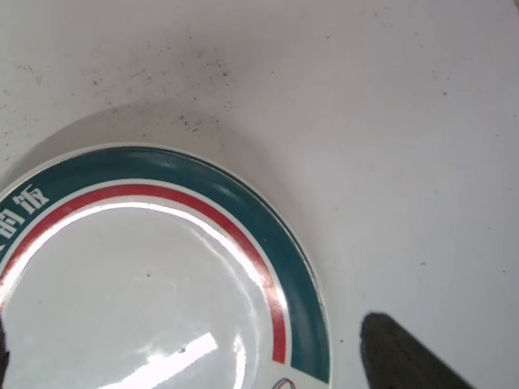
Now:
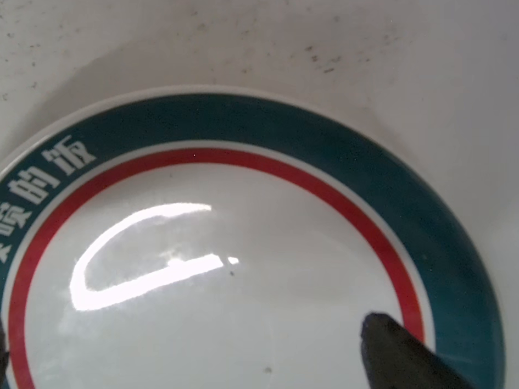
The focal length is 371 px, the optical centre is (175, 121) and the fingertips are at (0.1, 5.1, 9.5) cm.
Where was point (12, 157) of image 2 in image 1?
out of view
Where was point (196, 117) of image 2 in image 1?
[118, 164]
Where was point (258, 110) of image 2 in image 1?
[158, 156]
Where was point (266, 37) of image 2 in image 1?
[155, 113]
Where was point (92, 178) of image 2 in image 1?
[48, 214]
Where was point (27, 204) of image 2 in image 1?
[1, 239]
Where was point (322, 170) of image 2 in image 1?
[205, 195]
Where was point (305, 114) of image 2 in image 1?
[187, 157]
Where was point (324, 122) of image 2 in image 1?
[200, 163]
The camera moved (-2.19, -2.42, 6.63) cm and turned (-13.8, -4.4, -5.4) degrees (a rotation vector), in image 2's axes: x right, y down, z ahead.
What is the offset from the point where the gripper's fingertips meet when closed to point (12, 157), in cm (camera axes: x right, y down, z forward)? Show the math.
Match in image 1: out of view, so can't triangulate
Depth ≈ 11.6 cm
Right of the camera = (x − centre x) × depth ÷ focal length = (12 − 175) × 11.6 ÷ 371 = -5.1 cm
Down from the camera = (y − centre y) × depth ÷ focal length = (157 − 121) × 11.6 ÷ 371 = 1.1 cm
Offset = (right, down, depth) − fingertips = (-5.1, 1.1, 11.6) − (0.1, 5.1, 9.5) = (-5.2, -4.0, 2.1) cm
If I closed now, would that point be between the fingertips? no
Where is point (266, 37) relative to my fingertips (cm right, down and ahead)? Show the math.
Match in image 1: (155, 113)
Lens distortion: small
With the camera's turn undone = (155, 113) rotated by (13.8, 4.4, 5.4) degrees = (189, 21)
Parallax in x = 189 − 266 = -77 px
Pixels from centre = 189 − 175 = 14 px
Depth = (focal length × move right − pixels from centre × move ahead) ÷ parallax = (371 × (-2.19) − 14 × 6.63) ÷ (-77) = (-812.49 − 92.82) ÷ (-77) = -905.31 ÷ (-77) = 11.8 cm
Right of the camera ≈ 2.9 cm
Down from the camera ≈ -2.5 cm
Offset = (right, down, depth) − fingertips = (2.9, -2.5, 11.8) − (0.1, 5.1, 9.5) = (2.8, -7.6, 2.3) cm
If I closed now, would that point be between the fingertips? no
